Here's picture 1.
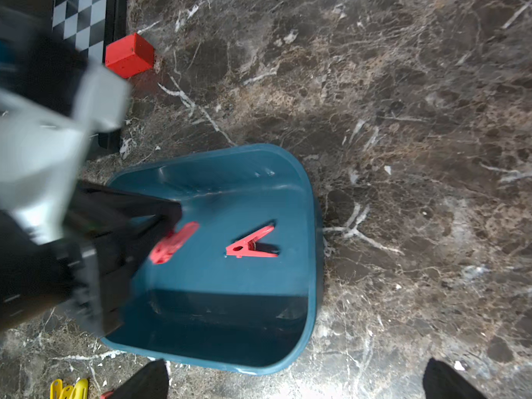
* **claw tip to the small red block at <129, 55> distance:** 413 millimeters
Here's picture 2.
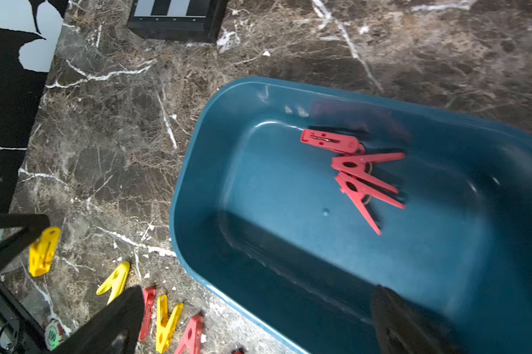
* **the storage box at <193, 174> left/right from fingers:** Left: 59 millimeters
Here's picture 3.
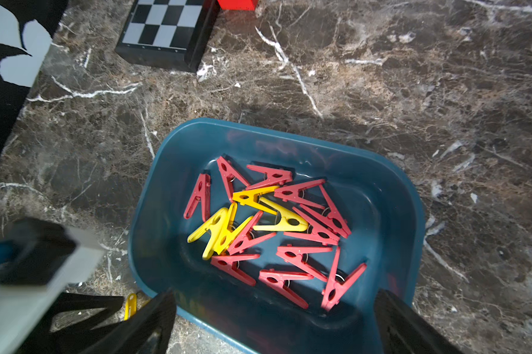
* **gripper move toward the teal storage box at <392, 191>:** Right: 101 millimeters, up: 6 millimeters, forward: 89 millimeters
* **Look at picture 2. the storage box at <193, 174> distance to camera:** 214 millimeters
